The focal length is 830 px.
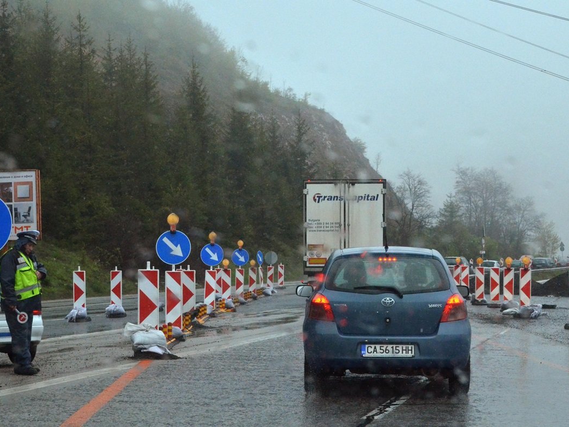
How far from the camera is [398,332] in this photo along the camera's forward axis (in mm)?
8317

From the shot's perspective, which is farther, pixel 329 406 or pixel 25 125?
pixel 25 125

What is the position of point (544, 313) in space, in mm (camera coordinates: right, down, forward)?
(6723, 2589, 21679)

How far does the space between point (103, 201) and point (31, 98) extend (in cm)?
714

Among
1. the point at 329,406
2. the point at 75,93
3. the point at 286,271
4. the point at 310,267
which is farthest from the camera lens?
the point at 286,271

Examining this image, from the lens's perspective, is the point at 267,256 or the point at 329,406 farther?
the point at 267,256

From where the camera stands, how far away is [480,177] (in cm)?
7750

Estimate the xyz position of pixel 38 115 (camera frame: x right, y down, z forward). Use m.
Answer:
(-13.34, -5.34, 45.00)

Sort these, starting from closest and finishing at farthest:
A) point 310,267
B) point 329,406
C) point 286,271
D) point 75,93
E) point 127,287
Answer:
point 329,406, point 310,267, point 127,287, point 75,93, point 286,271

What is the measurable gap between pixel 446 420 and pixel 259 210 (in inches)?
2559

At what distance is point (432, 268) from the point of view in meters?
8.69

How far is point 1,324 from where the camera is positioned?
10.8m

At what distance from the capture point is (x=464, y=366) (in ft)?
27.5

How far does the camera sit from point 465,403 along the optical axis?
8.03 m

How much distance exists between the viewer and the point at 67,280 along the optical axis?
38.1 meters

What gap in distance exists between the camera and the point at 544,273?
5681 cm

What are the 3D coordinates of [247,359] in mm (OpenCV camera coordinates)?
(-507, 2021, 11571)

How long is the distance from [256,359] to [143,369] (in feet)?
6.21

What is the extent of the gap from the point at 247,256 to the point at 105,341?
1811 centimetres

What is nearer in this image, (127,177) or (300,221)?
(127,177)

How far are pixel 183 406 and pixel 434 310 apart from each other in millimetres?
2650

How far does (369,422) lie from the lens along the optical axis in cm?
698

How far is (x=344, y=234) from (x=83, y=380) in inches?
565
